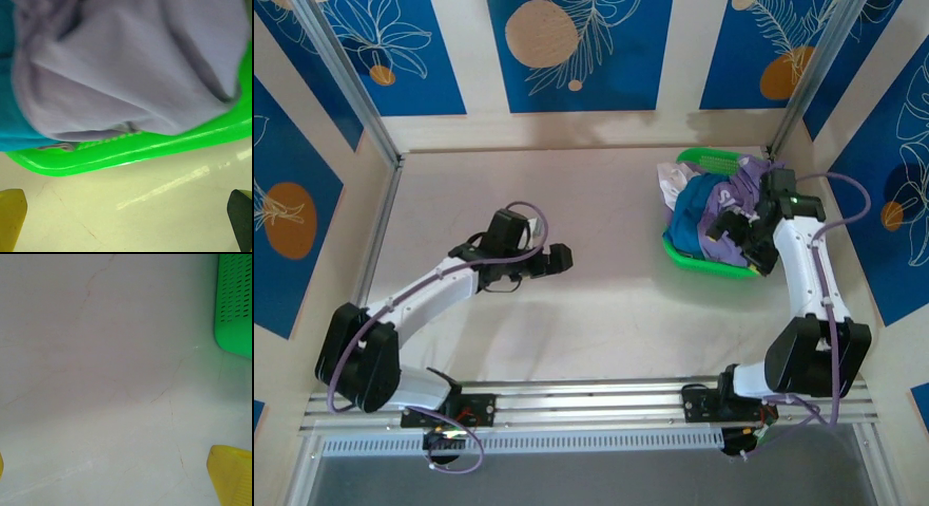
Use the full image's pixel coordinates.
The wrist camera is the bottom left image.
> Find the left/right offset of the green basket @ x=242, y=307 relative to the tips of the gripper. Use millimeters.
199 mm to the right
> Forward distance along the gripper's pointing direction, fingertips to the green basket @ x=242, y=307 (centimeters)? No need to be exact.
24 cm
